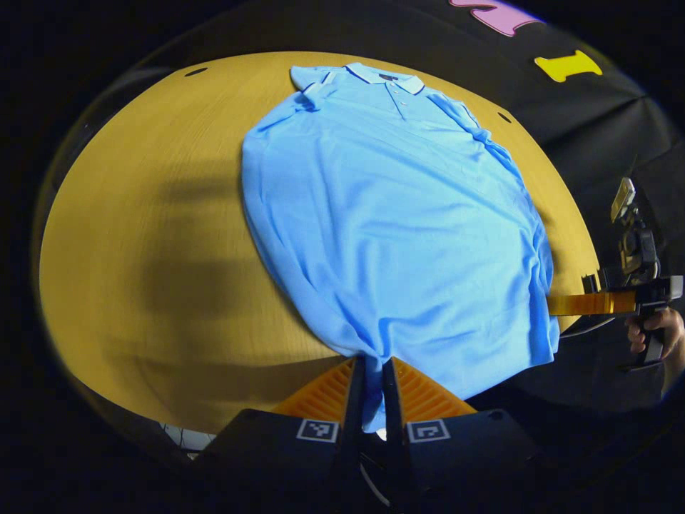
The spot at <262, 208> — depth in millimetres? 157
Depth order question: does the light blue polo shirt located at <389, 213> come after the spot at <534, 170> going away from the camera? No
Is the spot at <516, 116> at a shallower depth than the spot at <307, 318>? No
From the viewpoint of this shot, is the spot at <433, 169> under 500 mm away? Yes
From the camera's point of view, is the spot at <397, 196> more than 94 mm away? Yes
Give the 3D distance separating the spot at <307, 318> and the light blue polo shirt located at <389, 213>. Use millimetres. 113
